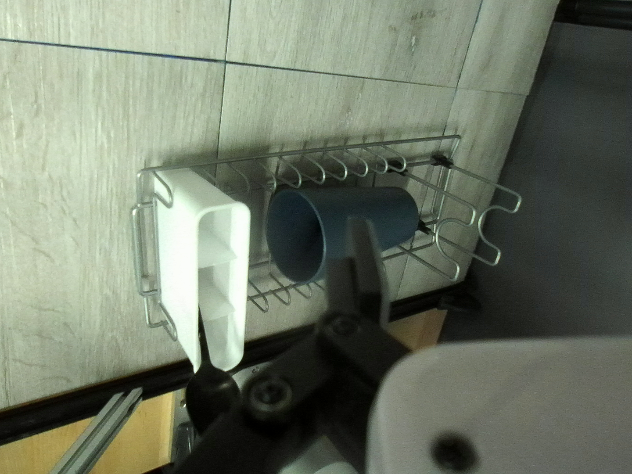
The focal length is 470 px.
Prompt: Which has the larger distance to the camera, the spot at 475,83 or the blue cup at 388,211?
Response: The spot at 475,83.

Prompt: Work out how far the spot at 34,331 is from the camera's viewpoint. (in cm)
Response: 40.1cm.

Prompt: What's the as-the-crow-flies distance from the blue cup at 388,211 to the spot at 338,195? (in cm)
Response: 6.1cm.

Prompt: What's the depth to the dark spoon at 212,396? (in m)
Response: 0.348m.

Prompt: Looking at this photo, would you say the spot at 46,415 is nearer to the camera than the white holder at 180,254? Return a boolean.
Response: False

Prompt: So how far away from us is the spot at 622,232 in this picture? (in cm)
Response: 63.1cm.

